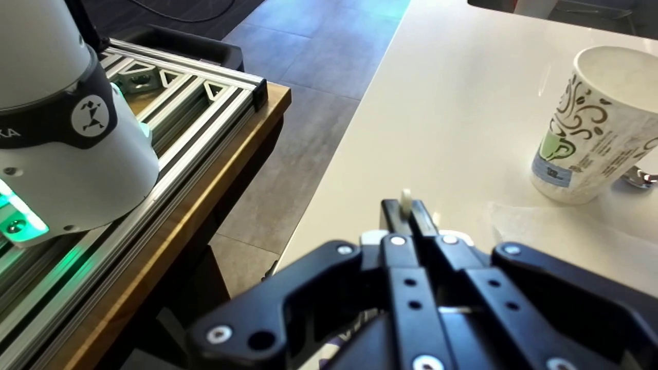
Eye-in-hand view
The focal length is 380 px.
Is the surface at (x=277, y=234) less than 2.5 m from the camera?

Yes

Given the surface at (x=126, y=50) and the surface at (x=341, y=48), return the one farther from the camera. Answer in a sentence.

Of the surface at (x=126, y=50) and the surface at (x=341, y=48), the one with the larger depth is the surface at (x=341, y=48).

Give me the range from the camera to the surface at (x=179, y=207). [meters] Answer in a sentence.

The range from the camera to the surface at (x=179, y=207) is 0.445 m.

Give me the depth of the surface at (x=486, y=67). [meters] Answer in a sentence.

The distance from the camera to the surface at (x=486, y=67) is 0.478 m.

